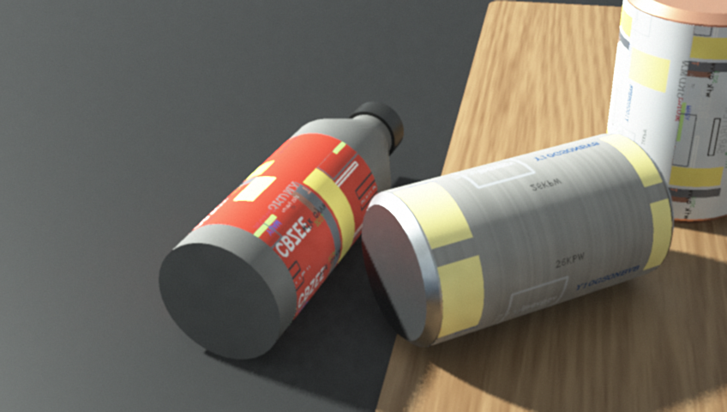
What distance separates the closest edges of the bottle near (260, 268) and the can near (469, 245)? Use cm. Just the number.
1
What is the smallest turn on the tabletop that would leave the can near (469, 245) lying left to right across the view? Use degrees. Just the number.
26
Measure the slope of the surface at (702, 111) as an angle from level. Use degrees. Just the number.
90
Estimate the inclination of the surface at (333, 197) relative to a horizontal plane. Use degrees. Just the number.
52
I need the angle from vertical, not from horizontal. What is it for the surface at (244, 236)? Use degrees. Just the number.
74
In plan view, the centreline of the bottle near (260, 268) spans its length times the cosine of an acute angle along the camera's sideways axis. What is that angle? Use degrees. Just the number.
67
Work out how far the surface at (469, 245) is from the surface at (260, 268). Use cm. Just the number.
8
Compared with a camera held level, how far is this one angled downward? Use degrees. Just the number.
31
